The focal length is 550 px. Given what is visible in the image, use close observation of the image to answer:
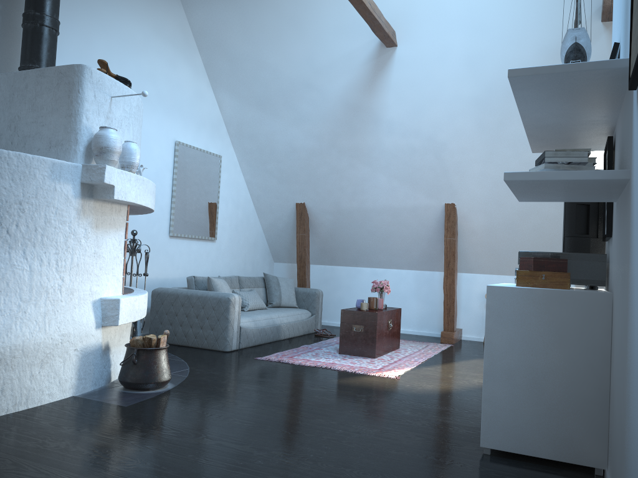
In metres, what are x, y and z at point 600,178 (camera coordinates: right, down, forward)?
(1.11, -0.24, 2.18)

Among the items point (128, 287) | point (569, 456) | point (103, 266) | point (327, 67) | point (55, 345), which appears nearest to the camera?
point (569, 456)

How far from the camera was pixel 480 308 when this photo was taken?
783 cm

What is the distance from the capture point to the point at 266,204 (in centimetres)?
851

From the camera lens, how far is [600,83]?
2.36 metres

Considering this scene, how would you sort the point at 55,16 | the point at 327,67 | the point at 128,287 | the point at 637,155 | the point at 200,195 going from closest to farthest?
the point at 637,155 → the point at 55,16 → the point at 128,287 → the point at 327,67 → the point at 200,195

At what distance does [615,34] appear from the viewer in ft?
11.0

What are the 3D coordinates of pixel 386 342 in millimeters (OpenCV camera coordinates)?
(764, 1165, 6244)

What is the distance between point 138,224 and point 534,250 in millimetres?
5024

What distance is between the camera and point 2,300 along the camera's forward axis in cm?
333

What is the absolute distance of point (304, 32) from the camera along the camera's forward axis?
6.57 m

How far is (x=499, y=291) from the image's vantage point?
3.03 meters

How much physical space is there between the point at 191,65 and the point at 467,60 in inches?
136

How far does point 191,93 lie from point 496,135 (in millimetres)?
3855

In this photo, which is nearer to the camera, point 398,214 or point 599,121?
point 599,121

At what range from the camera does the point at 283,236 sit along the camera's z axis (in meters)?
8.81

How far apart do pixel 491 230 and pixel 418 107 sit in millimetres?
1959

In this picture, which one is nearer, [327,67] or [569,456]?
[569,456]

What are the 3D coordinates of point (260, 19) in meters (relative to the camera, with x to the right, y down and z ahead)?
(-0.70, -2.65, 6.67)

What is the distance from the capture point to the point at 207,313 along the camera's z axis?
5.89 m

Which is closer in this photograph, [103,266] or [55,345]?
[55,345]

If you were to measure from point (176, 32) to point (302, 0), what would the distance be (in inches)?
65.5

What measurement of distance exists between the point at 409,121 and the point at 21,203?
4612 millimetres
